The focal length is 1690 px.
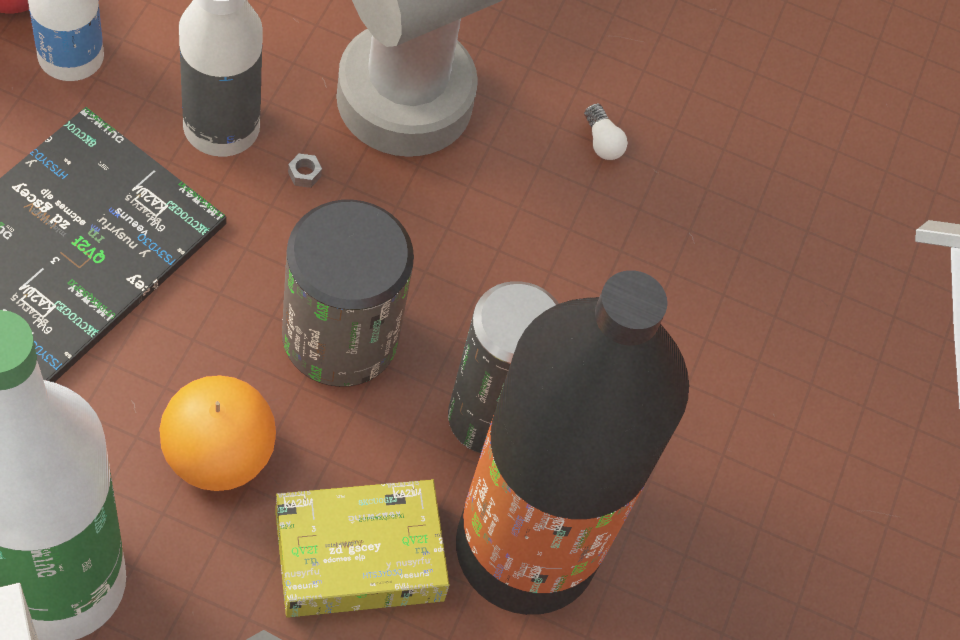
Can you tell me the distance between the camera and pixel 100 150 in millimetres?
1107

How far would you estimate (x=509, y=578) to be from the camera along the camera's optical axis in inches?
37.86

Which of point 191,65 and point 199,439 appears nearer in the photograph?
point 199,439

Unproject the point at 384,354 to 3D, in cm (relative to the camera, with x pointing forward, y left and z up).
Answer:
(104.1, 5.9, -2.1)

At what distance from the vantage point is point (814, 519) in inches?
41.72

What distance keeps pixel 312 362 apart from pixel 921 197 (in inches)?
17.89

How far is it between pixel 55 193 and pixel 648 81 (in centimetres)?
42.0

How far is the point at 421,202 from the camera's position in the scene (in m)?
1.13

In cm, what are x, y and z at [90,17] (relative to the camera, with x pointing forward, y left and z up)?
(109.8, 25.3, 19.6)

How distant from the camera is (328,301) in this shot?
3.168ft

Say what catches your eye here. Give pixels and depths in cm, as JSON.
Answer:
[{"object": "box", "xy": [360, 548], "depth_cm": 98.0}, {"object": "bulb", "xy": [605, 134], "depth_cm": 115.1}]

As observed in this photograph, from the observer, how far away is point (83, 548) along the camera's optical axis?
0.86m

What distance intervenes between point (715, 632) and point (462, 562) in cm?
15.8

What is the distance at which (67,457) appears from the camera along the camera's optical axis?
31.14 inches

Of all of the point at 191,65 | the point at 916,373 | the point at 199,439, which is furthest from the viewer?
the point at 916,373

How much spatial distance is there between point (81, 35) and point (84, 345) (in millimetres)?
212

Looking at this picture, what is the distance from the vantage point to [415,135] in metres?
1.12

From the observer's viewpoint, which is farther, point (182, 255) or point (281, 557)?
point (182, 255)
